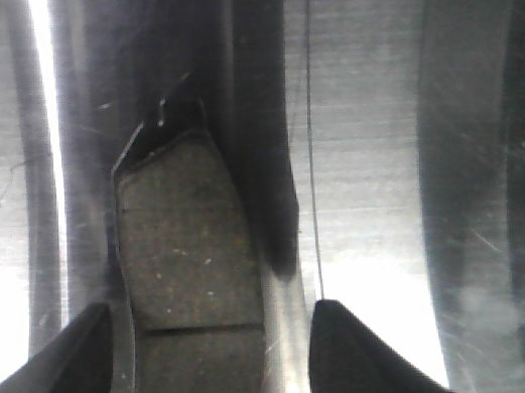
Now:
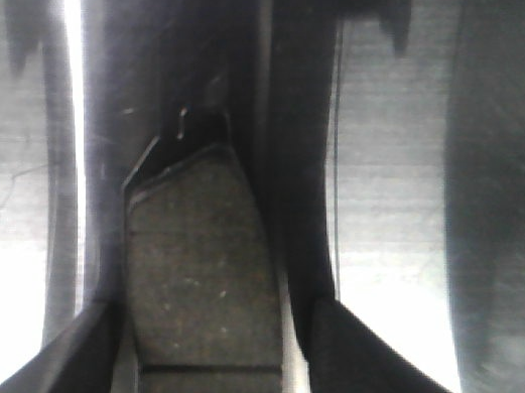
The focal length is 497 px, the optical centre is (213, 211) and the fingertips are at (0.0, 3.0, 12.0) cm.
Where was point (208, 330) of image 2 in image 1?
[197, 295]
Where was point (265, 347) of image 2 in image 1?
[248, 306]
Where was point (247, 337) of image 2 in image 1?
[232, 298]
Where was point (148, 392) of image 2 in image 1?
[146, 355]
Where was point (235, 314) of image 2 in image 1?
[220, 279]
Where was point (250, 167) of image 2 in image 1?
[224, 148]
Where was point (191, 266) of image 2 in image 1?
[178, 238]
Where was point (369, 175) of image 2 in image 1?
[330, 150]
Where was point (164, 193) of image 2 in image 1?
[150, 174]
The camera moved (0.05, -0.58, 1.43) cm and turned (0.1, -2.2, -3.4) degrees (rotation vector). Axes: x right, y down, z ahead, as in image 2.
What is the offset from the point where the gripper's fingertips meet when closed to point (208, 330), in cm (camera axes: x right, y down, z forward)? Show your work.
In image 1: (197, 295)
Lens distortion: small
Without the rotation = (197, 295) rotated by (-0.1, 2.2, 3.4) degrees = (211, 295)
Shift in y = 295 - 330 = -35 px
Pixels from centre = 295 - 211 = 84 px
Depth = (focal length · move down - pixels from centre · move ahead) / shift = (497 · (-0.58) - 84 · 1.43) / (-35) = (-288.26 - 120.12) / (-35) = -408.38 / (-35) = 11.7 cm
Right of the camera = (x - centre x) · depth / focal length = (208 - 213) · 11.7 / 497 = -0.1 cm
Down from the camera = (y - centre y) · depth / focal length = (330 - 211) · 11.7 / 497 = 2.8 cm
From the fingertips = (right, down, depth) - fingertips = (-0.1, 2.8, 11.7) - (0.0, 3.0, 12.0) = (-0.1, -0.2, -0.3) cm
Between the fingers? yes
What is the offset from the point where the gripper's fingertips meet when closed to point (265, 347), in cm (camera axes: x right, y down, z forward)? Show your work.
In image 1: (248, 306)
Lens distortion: small
Without the rotation = (248, 306) rotated by (-0.1, 2.2, 3.4) degrees = (261, 310)
Shift in y = 310 - 347 = -37 px
Pixels from centre = 310 - 211 = 99 px
Depth = (focal length · move down - pixels from centre · move ahead) / shift = (497 · (-0.58) - 99 · 1.43) / (-37) = (-288.26 - 141.57) / (-37) = -429.83 / (-37) = 11.6 cm
Right of the camera = (x - centre x) · depth / focal length = (265 - 213) · 11.6 / 497 = 1.2 cm
Down from the camera = (y - centre y) · depth / focal length = (347 - 211) · 11.6 / 497 = 3.2 cm
From the fingertips = (right, down, depth) - fingertips = (1.2, 3.2, 11.6) - (0.0, 3.0, 12.0) = (1.2, 0.2, -0.4) cm
Between the fingers? yes
